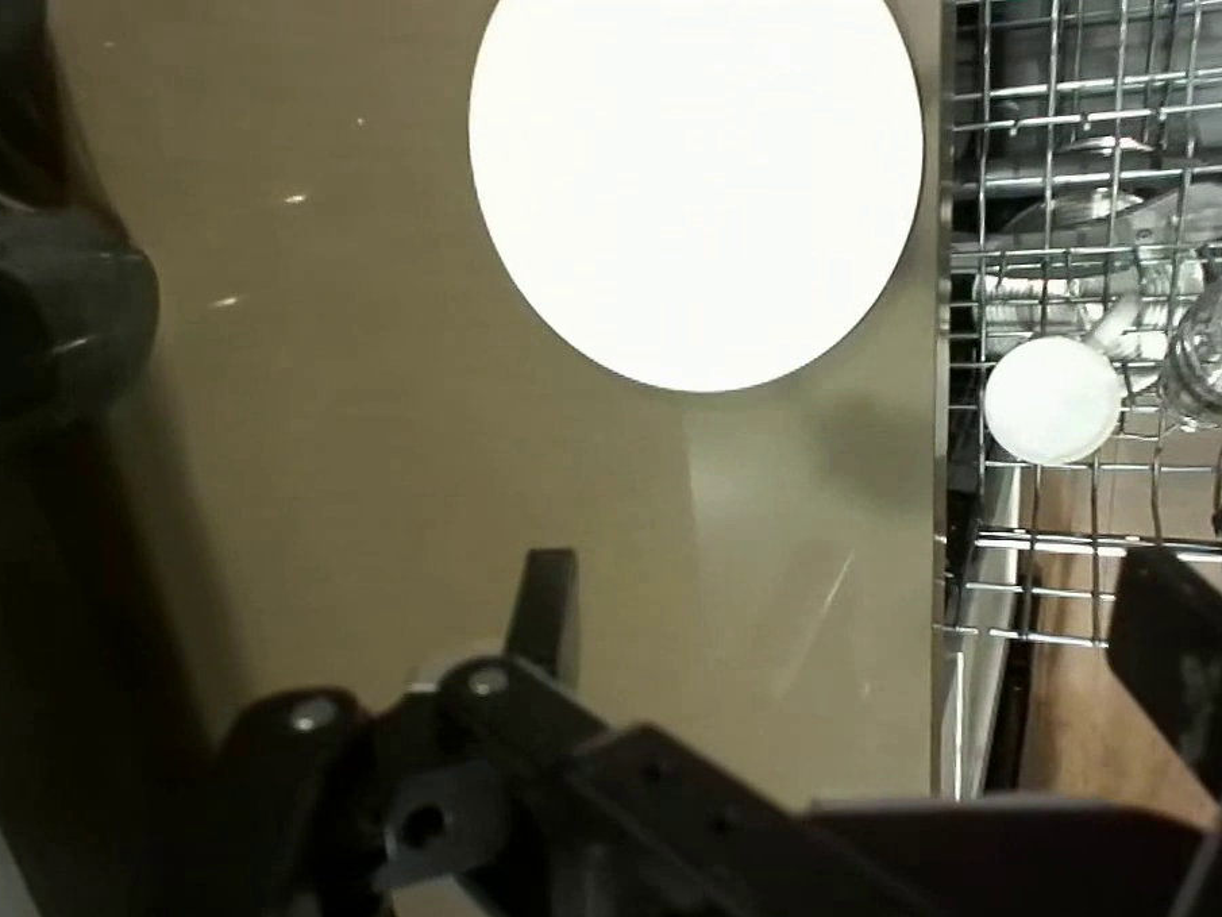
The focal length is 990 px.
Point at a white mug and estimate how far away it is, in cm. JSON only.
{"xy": [1051, 401], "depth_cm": 62.1}
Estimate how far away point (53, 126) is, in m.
0.522
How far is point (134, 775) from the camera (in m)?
0.650
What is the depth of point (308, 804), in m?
0.093
